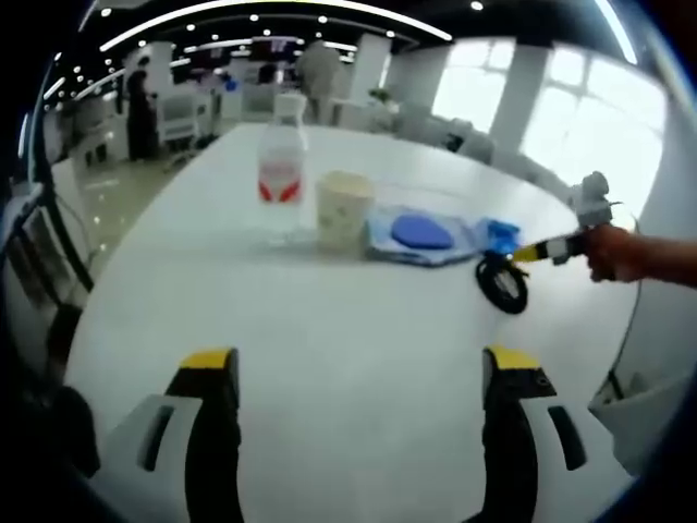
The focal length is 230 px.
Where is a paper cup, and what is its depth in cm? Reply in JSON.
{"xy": [346, 207], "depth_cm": 25.0}
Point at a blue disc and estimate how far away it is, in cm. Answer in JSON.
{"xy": [418, 235], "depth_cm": 33.4}
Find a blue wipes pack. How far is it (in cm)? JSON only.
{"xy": [499, 235], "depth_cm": 39.0}
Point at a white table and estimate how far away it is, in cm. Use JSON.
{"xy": [327, 360], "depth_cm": 18.1}
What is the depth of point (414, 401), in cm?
16.4
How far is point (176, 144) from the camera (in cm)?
190.8
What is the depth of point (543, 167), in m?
1.82
